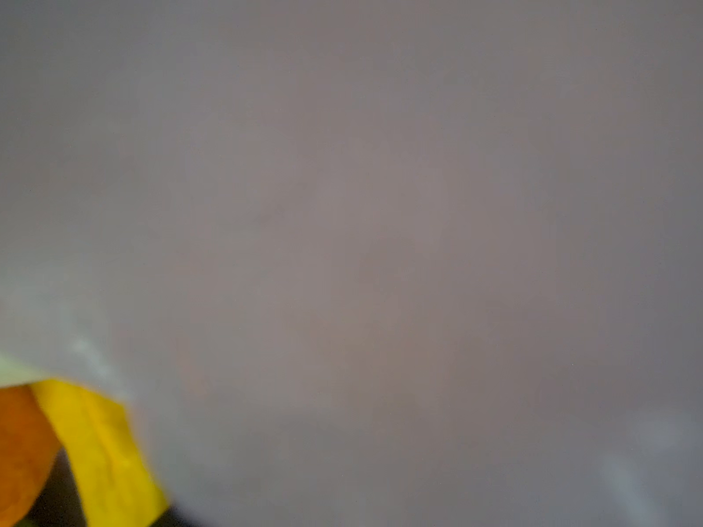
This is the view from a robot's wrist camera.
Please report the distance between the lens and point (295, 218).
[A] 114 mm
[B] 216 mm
[A]
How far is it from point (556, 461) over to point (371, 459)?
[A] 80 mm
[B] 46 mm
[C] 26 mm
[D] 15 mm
[A]
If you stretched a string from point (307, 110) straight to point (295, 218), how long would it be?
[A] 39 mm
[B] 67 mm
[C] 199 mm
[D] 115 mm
[A]
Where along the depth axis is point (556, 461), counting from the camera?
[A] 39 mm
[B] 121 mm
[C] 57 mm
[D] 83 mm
[B]
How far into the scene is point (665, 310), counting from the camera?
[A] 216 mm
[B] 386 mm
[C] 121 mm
[C]
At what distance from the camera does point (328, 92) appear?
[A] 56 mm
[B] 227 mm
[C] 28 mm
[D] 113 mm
[D]
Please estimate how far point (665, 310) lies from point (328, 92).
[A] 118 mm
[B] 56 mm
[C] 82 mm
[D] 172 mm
[D]
